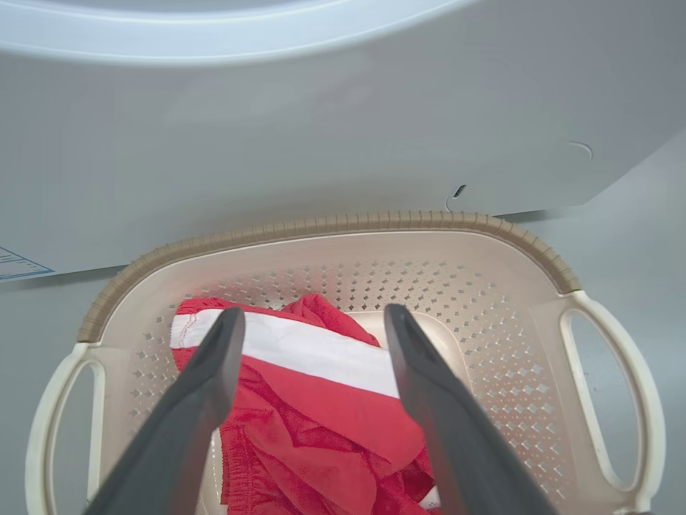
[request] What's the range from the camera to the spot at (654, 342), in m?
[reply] 0.350 metres
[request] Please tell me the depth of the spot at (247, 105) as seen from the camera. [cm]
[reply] 17.0 centimetres
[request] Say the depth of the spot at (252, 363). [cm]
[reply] 20.0 centimetres
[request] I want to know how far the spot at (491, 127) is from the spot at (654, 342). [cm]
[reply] 28.0 centimetres
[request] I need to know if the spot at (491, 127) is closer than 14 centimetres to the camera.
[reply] Nope
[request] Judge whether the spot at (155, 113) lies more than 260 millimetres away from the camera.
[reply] Nope
